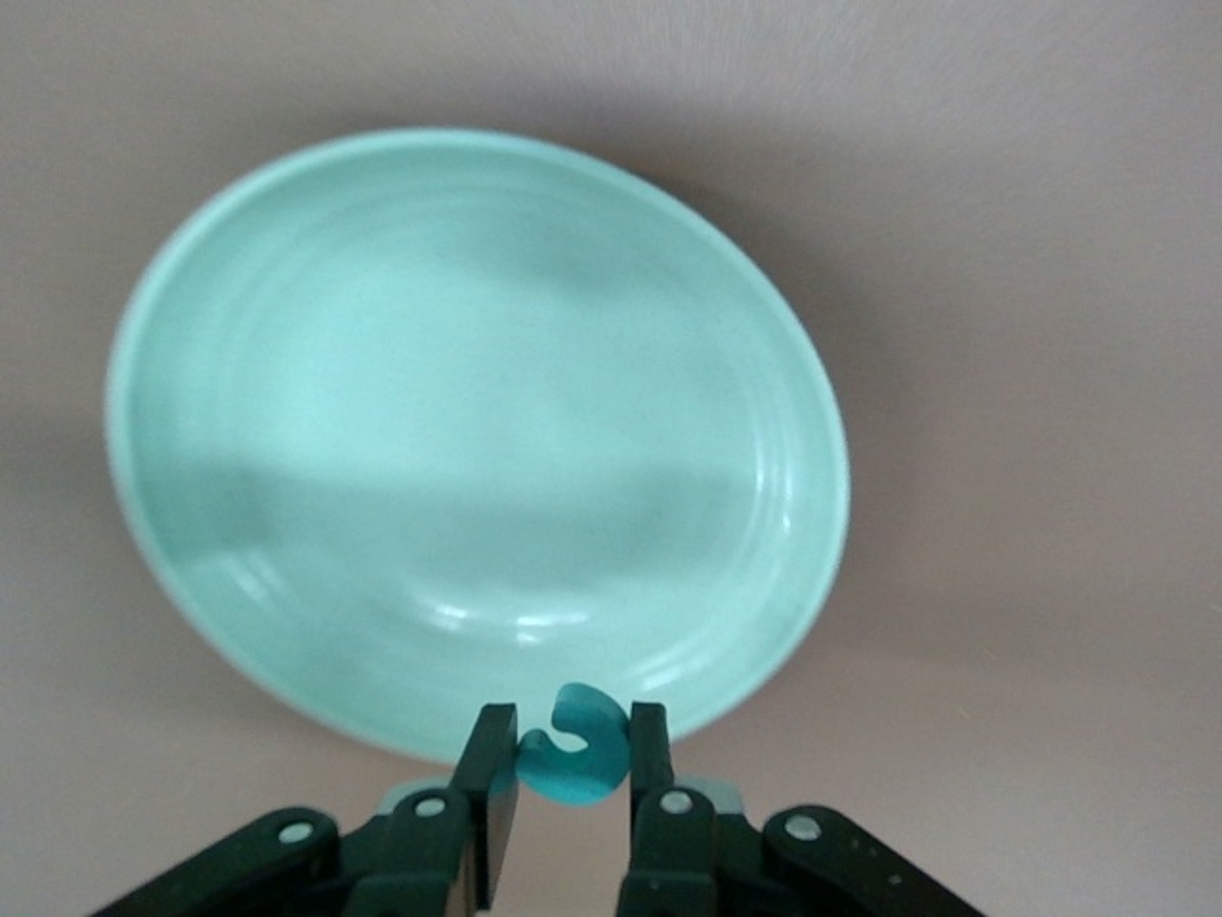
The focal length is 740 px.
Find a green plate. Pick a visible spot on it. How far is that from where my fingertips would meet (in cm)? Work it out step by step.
Where the fingertips would meet: at (570, 746), depth ≈ 16.4 cm
Green plate: at (344, 383), depth ≈ 20.6 cm
Ahead = object depth − fingertip depth = 20.6 − 16.4 = 4.2 cm
Right of the fingertips ≈ -6.6 cm
Down from the fingertips ≈ -8.6 cm
Straight-line distance = √(ahead² + right² + down²) = √(4.2² + (-6.6)² + (-8.6)²) = 11.6 cm
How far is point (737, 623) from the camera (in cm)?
22.9
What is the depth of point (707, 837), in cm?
11.0
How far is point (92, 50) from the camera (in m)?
0.176
